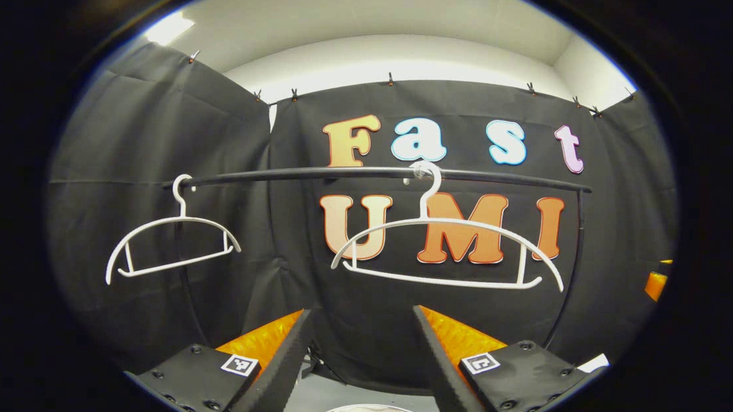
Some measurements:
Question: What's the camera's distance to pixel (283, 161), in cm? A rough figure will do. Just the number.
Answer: 105

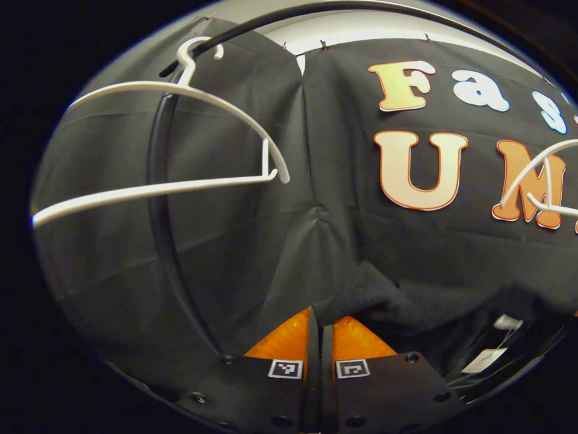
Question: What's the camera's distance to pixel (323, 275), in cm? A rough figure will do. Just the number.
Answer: 82

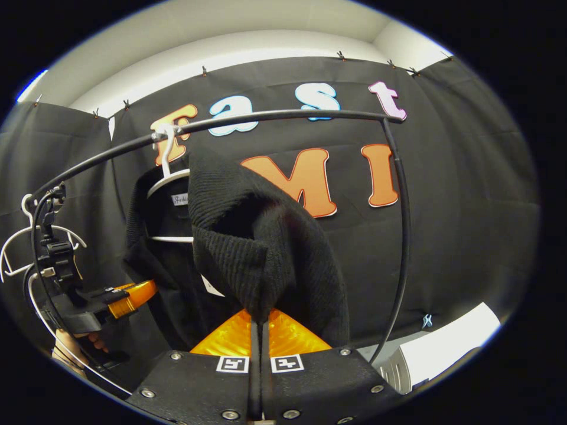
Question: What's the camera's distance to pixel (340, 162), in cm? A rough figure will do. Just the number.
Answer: 79

